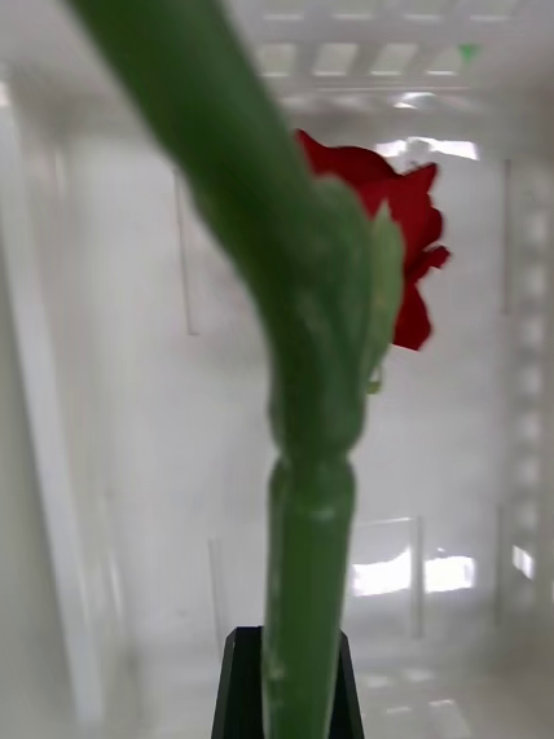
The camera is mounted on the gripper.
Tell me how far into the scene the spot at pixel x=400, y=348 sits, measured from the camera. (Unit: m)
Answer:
around 0.259 metres
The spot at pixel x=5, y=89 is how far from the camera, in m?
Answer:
around 0.189 metres
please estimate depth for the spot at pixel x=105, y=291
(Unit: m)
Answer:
around 0.238 metres
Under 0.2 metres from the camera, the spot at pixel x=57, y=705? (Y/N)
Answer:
N
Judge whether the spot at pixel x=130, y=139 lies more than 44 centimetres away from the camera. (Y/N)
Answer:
N
